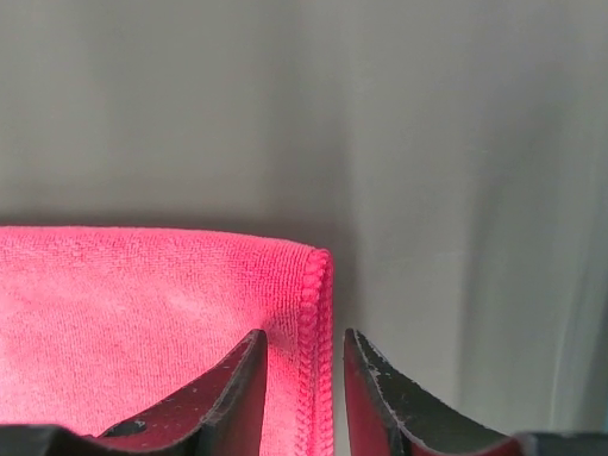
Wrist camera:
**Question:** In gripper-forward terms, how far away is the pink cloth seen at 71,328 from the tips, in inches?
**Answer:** 0.4

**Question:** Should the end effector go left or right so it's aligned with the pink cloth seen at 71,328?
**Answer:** left

